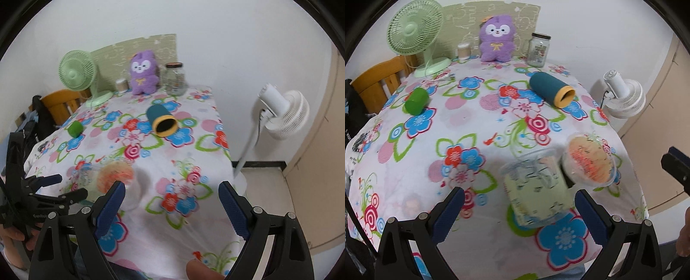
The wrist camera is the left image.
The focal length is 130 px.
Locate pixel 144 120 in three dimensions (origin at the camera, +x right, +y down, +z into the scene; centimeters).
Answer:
(-9.2, -9.2, 43.3)

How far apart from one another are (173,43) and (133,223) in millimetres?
696

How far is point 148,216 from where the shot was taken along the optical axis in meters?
0.215

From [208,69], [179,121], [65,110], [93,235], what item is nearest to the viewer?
[93,235]

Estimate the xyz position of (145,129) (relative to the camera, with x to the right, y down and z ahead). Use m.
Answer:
(-0.078, -0.054, 0.392)

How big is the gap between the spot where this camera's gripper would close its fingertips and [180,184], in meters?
0.136

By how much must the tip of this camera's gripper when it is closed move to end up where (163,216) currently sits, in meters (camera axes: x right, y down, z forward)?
(-0.015, 0.087, 0.085)

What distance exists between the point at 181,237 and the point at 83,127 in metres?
0.517

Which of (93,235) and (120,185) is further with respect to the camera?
(120,185)

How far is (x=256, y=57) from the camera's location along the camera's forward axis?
0.460 metres

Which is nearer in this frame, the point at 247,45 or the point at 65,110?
the point at 247,45

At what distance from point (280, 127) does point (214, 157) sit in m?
0.423

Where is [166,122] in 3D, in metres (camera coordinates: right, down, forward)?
(-0.015, -0.071, 0.378)

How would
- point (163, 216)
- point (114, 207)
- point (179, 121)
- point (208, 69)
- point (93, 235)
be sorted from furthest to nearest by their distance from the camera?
point (208, 69)
point (179, 121)
point (163, 216)
point (114, 207)
point (93, 235)

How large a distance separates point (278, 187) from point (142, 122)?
127.0cm

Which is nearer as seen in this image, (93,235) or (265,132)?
(93,235)

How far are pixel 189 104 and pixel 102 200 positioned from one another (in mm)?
471

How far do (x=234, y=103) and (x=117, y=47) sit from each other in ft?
2.360

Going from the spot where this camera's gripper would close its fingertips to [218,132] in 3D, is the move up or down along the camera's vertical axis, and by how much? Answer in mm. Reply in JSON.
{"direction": "up", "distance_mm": 78}

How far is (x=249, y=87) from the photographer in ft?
1.937

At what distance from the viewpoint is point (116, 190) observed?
93 millimetres

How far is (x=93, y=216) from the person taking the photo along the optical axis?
0.205ft

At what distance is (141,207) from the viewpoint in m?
0.229

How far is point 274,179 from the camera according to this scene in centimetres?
96.7

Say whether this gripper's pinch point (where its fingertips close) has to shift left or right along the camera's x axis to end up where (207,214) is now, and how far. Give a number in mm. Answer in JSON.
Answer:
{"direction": "right", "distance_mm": 63}

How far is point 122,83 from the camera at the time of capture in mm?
621

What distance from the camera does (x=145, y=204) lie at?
9.13 inches
